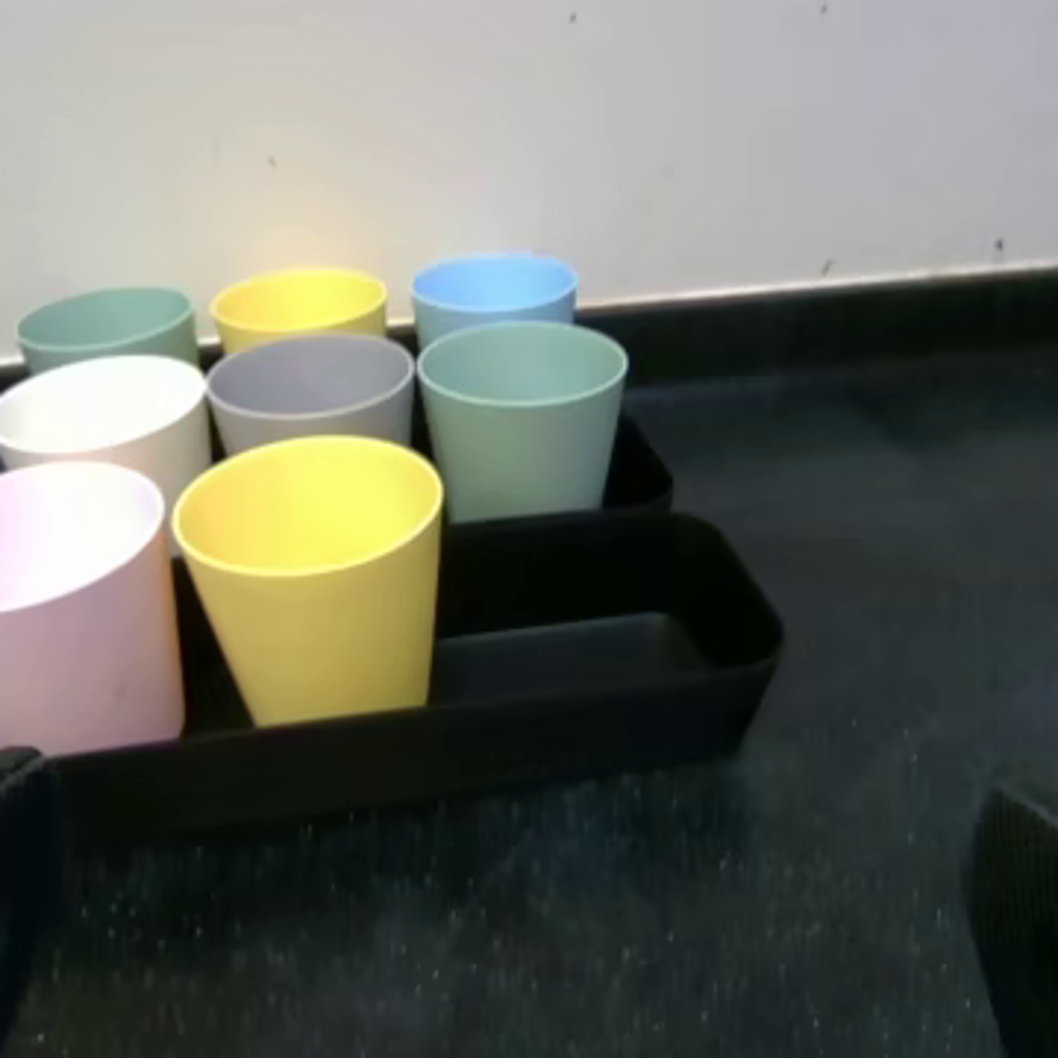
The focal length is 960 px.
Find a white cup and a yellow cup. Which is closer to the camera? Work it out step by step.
White cup: pixel (110, 409), depth ≈ 35.2 cm
Yellow cup: pixel (304, 518), depth ≈ 29.6 cm
Comparison: 29.6 < 35.2
Answer: yellow cup
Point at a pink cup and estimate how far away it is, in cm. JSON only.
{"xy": [24, 571], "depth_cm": 28.1}
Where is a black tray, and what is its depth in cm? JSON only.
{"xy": [606, 656], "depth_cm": 32.9}
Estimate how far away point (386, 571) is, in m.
0.246
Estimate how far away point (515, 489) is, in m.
0.333
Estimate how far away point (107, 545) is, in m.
0.282
